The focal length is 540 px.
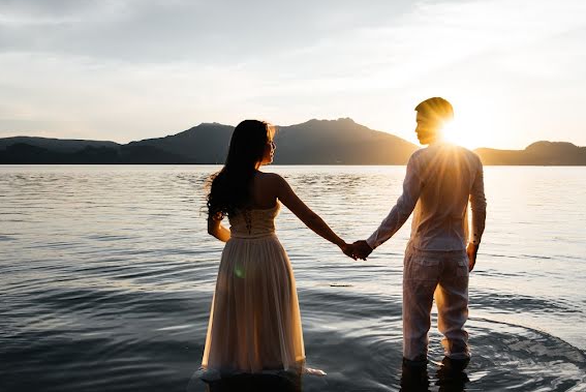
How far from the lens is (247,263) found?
623cm

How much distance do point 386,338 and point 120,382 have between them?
399 cm

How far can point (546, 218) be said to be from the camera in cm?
2940

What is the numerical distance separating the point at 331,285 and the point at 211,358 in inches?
274

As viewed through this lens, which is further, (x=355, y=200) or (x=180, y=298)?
(x=355, y=200)

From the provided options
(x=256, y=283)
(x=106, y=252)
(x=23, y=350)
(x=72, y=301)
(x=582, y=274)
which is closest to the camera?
(x=256, y=283)

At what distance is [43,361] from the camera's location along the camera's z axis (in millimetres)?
7868

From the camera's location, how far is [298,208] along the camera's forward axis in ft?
19.7

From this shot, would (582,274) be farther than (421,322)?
Yes

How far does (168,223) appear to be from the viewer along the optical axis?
1055 inches

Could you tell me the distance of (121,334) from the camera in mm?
9153

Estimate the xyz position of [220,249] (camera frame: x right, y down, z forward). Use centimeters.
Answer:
(-248, 187, 1900)

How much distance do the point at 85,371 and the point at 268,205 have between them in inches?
141

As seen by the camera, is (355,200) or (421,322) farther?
(355,200)

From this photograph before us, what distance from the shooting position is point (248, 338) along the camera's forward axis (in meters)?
6.32

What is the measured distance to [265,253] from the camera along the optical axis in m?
6.27

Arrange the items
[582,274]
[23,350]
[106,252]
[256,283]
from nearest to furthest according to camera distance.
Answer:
[256,283]
[23,350]
[582,274]
[106,252]

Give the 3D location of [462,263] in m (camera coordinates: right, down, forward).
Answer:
(2.11, 0.84, 6.58)

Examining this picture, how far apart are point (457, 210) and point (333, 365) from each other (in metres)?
2.80

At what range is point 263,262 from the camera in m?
6.24

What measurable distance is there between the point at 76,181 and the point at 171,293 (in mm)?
71039

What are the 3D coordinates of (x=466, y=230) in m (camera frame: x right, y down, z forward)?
(2.20, 0.43, 6.71)

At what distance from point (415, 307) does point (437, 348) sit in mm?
1783
